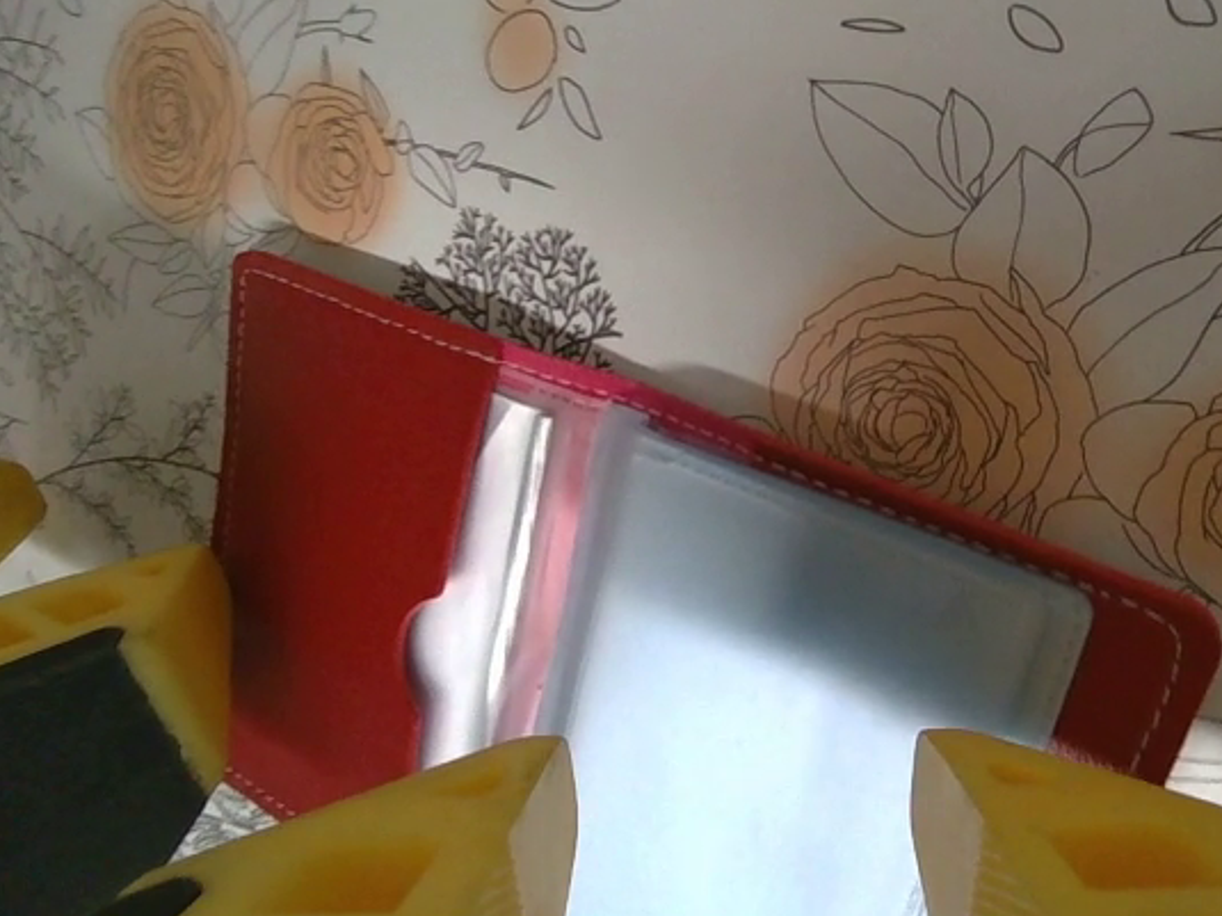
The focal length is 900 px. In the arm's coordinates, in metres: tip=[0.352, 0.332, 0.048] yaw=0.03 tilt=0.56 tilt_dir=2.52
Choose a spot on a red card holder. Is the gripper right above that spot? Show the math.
Red card holder: at (357, 394)
Going straight down, the gripper lands at: (832, 682)
Error right in the image ≈ -0.079 m
Error up in the image ≈ 0.036 m
Image right, in the arm's axes = (cos(yaw), sin(yaw)) = (cos(0.03), sin(0.03)) = (1.000, 0.030)
Image up, in the arm's axes = (-sin(yaw), cos(yaw)) = (-0.030, 1.000)
Move = error right * image right + error up * image up = -0.079 * (1.000, 0.030) + 0.036 * (-0.030, 1.000) = (-0.080, 0.034) m
Goal = tip + move = (0.352, 0.332) + (-0.080, 0.034) = (0.272, 0.366) m
Distance to move = sqrt((-0.080)^2 + 0.034^2) = 0.087 m
Lined up (within 0.02 m)? 0.087 >= 0.02, so no
